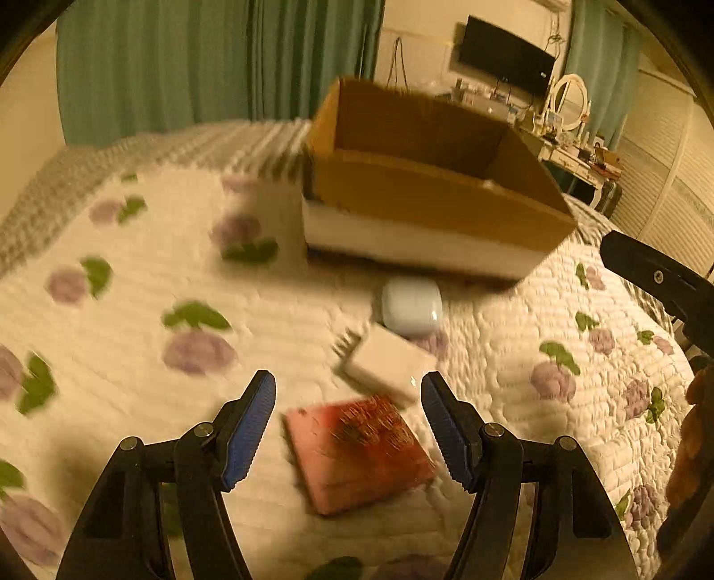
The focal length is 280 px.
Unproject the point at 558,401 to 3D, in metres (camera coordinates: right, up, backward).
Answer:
(0.168, -0.076, -0.160)

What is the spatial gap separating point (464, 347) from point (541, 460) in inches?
5.64

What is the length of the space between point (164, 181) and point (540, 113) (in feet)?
7.626

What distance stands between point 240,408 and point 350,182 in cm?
12.9

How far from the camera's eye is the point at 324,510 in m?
0.102

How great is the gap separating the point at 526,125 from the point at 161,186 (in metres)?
2.208

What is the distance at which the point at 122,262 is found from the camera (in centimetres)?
17.5

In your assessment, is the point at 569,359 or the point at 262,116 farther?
the point at 262,116

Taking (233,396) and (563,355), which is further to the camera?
(563,355)

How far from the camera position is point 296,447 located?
12.6cm

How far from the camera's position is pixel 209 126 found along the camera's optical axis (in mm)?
370

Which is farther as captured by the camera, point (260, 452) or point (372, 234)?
point (372, 234)

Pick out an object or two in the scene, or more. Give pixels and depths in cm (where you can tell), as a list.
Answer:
- wardrobe [670,147]
- flat red box [362,451]: 13.0 cm
- white charger block [386,368]: 17.0 cm
- pale earbud case [411,307]: 20.0 cm
- open cardboard box [429,201]: 15.5 cm

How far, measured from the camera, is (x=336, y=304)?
20.6cm

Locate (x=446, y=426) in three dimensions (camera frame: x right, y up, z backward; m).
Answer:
(0.035, -0.042, -0.084)

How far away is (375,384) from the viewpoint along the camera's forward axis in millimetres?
168

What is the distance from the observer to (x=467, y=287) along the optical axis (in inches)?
9.17

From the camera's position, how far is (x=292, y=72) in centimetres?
141.6
